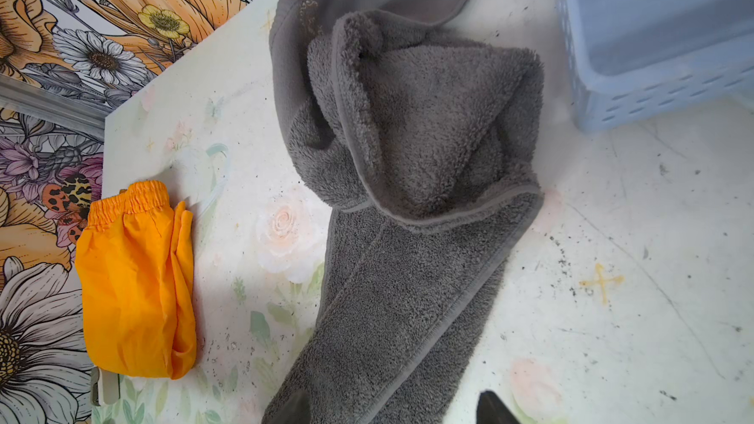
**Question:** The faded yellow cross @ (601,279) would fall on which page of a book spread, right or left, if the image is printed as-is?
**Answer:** right

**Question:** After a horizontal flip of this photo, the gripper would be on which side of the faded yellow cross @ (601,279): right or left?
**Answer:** right

